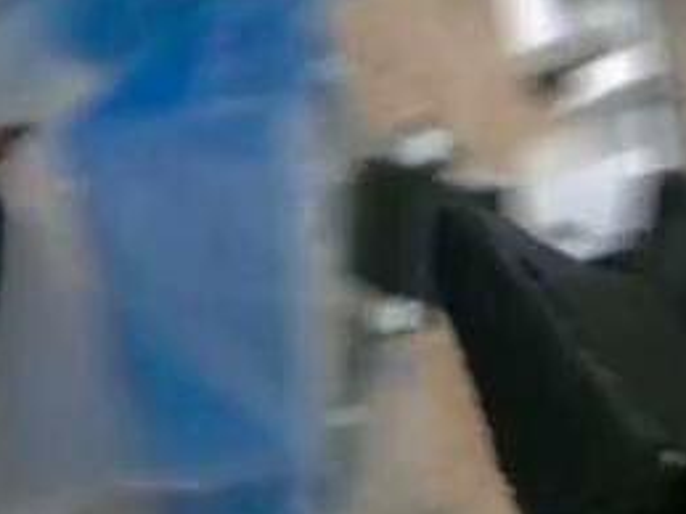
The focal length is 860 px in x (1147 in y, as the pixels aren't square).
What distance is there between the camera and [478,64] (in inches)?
37.27

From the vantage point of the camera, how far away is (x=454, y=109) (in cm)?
89.4

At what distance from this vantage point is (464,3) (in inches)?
39.07

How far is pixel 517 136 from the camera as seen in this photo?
0.898 metres
